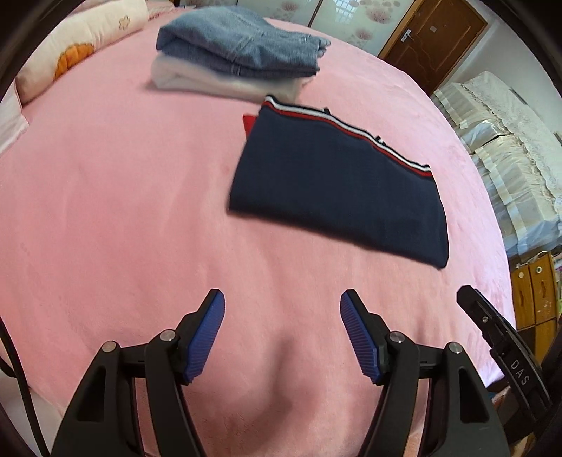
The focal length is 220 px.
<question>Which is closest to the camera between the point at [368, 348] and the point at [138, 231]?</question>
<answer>The point at [368, 348]</answer>
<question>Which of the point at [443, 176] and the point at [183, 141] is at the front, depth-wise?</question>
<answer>The point at [183, 141]</answer>
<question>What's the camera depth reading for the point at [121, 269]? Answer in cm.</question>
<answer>14.4 cm</answer>
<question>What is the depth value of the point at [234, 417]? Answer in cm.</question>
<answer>12.5 cm</answer>
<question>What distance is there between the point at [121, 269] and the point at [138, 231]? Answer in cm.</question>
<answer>3.7 cm</answer>
